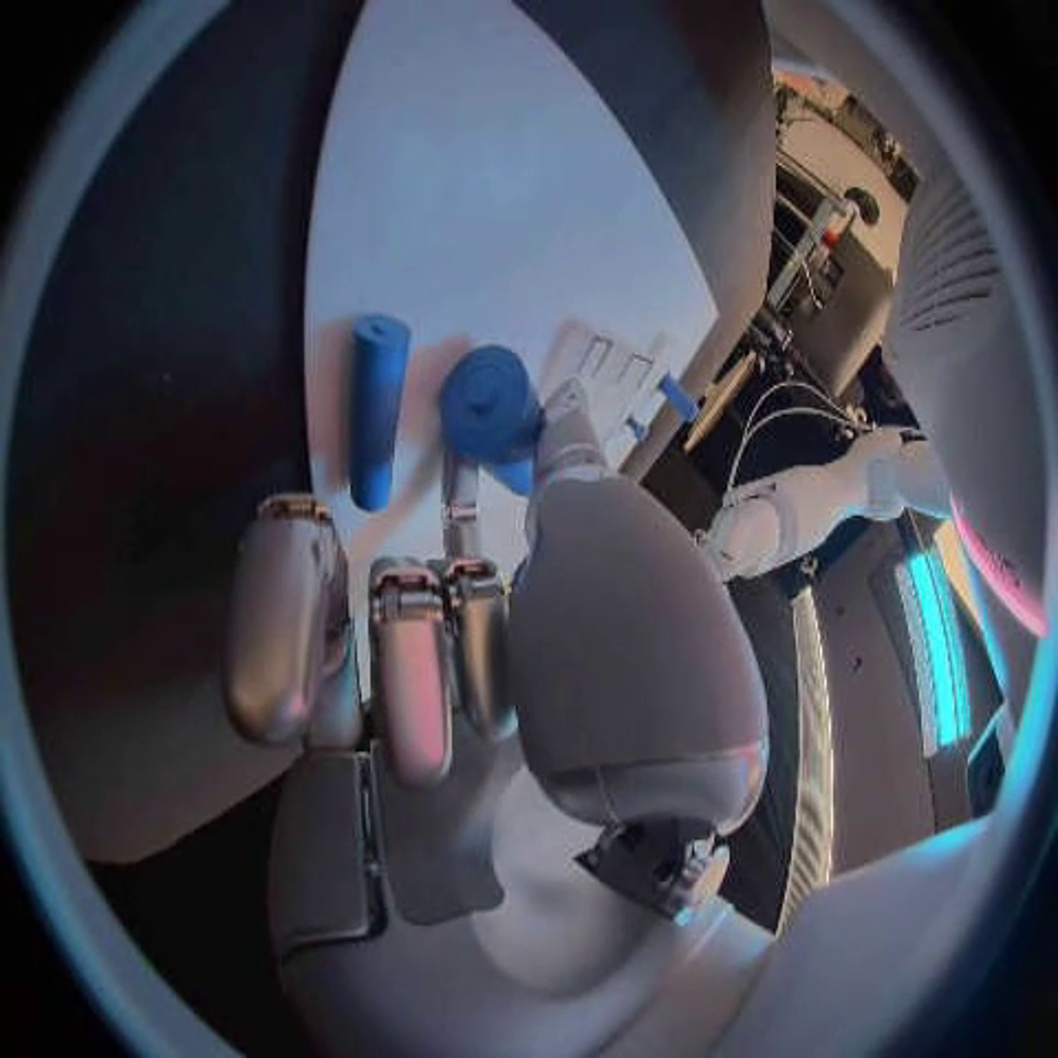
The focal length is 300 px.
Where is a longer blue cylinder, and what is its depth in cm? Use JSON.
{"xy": [378, 408], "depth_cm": 7.2}
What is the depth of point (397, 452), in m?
0.109
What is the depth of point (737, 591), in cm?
176.2
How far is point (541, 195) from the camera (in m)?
0.074
